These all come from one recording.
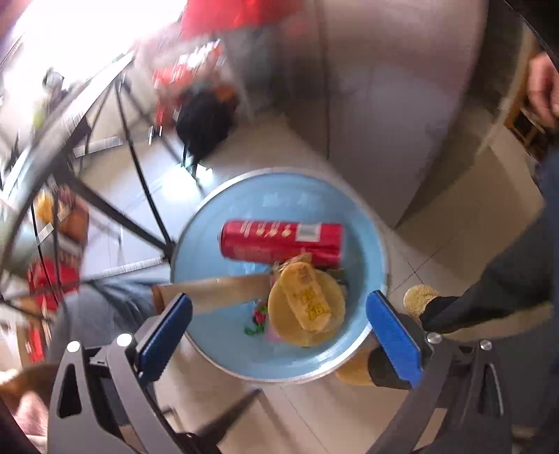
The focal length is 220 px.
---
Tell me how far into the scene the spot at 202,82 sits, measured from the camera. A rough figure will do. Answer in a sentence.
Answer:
The scene depth at the spot at 202,82 is 104 centimeters.
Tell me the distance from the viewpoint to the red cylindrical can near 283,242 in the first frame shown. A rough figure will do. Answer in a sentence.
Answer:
In camera coordinates, the red cylindrical can near 283,242 in the first frame shown has a depth of 25 centimeters.
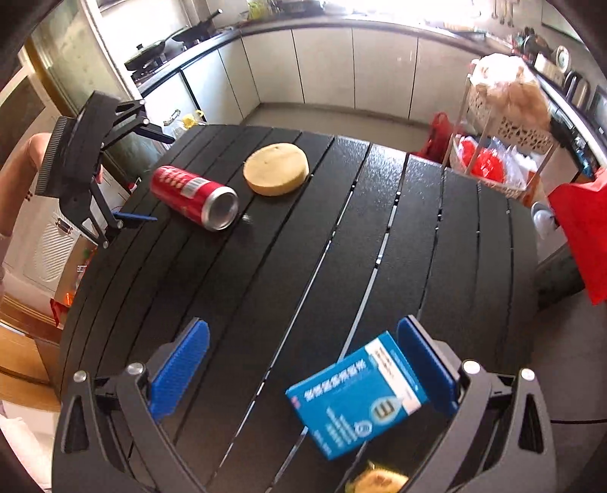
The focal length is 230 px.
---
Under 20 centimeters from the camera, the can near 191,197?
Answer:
No
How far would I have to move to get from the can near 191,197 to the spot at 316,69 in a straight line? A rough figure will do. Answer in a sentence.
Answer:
The estimated distance from the spot at 316,69 to the can near 191,197 is 173 centimeters.
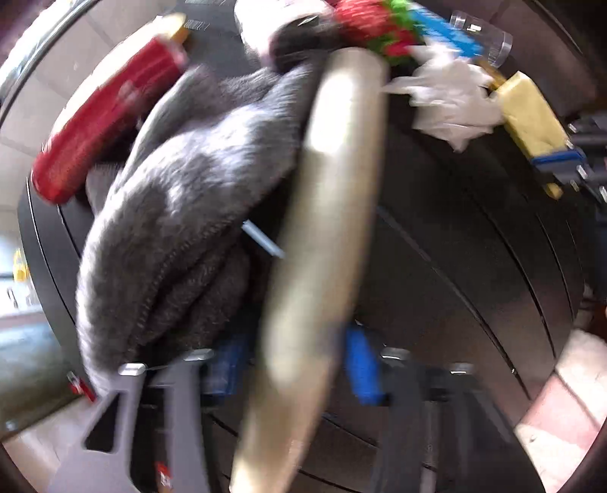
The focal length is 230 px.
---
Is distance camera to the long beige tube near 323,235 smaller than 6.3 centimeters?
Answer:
No
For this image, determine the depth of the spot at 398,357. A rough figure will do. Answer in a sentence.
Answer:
The spot at 398,357 has a depth from the camera of 8 centimeters.
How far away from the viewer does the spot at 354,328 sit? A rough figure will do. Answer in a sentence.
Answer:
Relative to the camera, the spot at 354,328 sits at a depth of 10 centimeters.
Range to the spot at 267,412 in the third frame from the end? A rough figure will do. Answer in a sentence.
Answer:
From the lens, the spot at 267,412 in the third frame from the end is about 61 centimeters away.
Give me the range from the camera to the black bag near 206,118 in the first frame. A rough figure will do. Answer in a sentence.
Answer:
Relative to the camera, the black bag near 206,118 in the first frame sits at a depth of 102 centimeters.
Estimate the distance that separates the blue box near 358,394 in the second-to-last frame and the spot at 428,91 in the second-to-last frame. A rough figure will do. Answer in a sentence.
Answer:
Taking depth into account, the blue box near 358,394 in the second-to-last frame and the spot at 428,91 in the second-to-last frame are 179 centimeters apart.
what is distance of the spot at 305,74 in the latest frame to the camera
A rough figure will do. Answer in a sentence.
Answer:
The picture puts the spot at 305,74 in the latest frame at a depth of 10 centimeters.
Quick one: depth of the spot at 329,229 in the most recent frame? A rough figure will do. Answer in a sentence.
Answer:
The spot at 329,229 in the most recent frame lies at roughly 10 centimeters from the camera.
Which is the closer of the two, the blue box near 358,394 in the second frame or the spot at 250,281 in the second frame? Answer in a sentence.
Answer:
Looking at the blue box near 358,394 in the second frame and the spot at 250,281 in the second frame, what sits nearer the lens is the blue box near 358,394 in the second frame.
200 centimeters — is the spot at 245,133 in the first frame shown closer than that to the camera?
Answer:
Yes
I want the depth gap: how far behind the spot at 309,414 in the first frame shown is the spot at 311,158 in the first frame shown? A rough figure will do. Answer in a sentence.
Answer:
Measured from the camera, the spot at 311,158 in the first frame shown sits behind the spot at 309,414 in the first frame shown by 47 centimeters.
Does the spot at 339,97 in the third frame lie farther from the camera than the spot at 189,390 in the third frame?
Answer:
Yes
